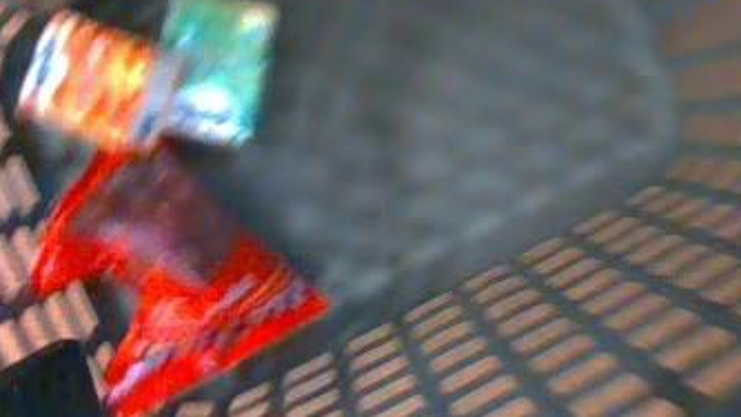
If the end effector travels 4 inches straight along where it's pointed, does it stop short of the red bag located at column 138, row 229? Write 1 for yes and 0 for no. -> 1
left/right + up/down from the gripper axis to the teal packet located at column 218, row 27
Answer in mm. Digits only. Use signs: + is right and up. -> -125, -50
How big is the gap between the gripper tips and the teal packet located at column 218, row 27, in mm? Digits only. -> 321
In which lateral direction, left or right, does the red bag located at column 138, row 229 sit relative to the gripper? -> left
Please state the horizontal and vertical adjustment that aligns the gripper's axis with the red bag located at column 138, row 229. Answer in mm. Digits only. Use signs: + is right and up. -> -152, -125
